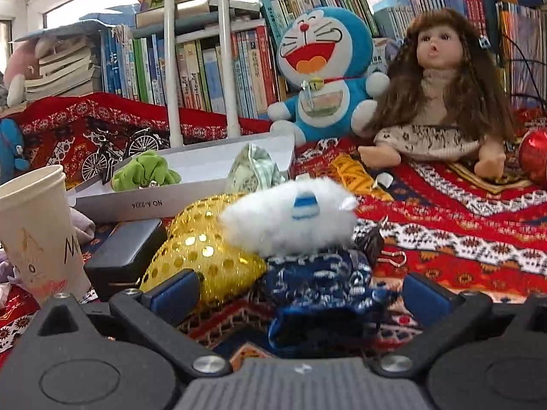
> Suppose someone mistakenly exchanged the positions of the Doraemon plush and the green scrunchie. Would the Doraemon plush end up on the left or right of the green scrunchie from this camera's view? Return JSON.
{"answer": "left"}
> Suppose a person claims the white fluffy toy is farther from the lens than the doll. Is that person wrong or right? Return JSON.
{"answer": "wrong"}
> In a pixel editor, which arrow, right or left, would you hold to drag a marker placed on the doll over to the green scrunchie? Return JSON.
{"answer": "left"}
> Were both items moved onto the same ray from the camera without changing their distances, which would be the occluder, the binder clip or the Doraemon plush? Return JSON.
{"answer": "the binder clip"}
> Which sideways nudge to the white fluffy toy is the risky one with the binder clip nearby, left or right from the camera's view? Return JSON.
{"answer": "right"}
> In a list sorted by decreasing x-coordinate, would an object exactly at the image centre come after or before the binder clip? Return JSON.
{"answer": "after"}
